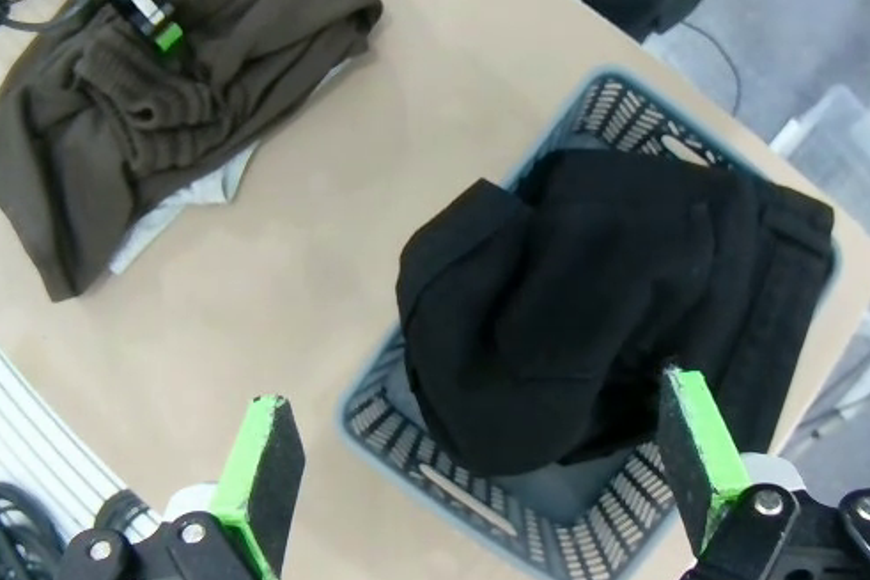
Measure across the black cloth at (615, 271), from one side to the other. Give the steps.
Real size ≈ 19.3 cm
Edges: (604, 152), (633, 443)
Size in pixels = √((633 - 604)² + (443 - 152)²) = 292 px
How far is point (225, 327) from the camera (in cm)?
50.4
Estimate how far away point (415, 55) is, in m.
0.532
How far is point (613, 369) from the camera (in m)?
0.368
